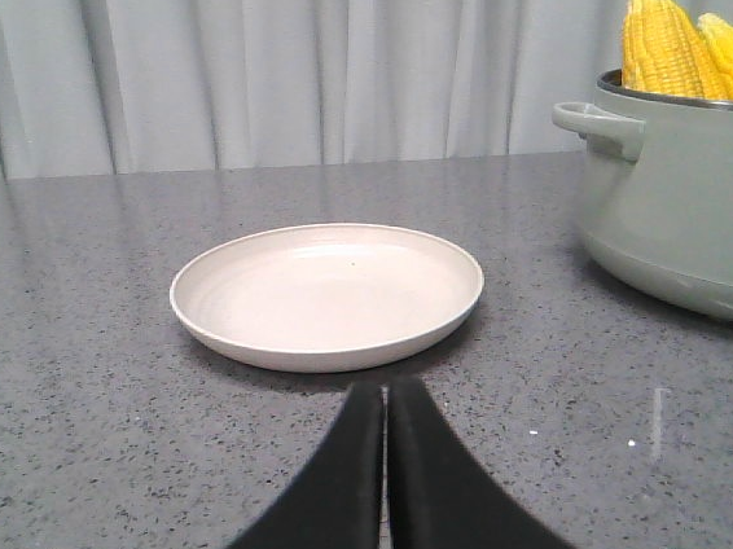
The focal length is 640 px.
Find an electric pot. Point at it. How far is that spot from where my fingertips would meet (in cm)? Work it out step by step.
Where the fingertips would meet: pixel (385, 423), depth ~ 12.0 cm
Electric pot: pixel (692, 211), depth ~ 36.9 cm
Forward = object depth - fingertip depth = 36.9 - 12.0 = 24.9 cm
Right of the fingertips ~ 17.6 cm
Down from the fingertips ~ -6.0 cm
Total distance = sqrt(forward**2 + right**2 + down**2) = sqrt(24.9**2 + 17.6**2 + (-6.0)**2) = 31.1 cm
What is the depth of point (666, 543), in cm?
24.7
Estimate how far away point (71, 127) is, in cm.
75.3
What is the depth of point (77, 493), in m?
0.277
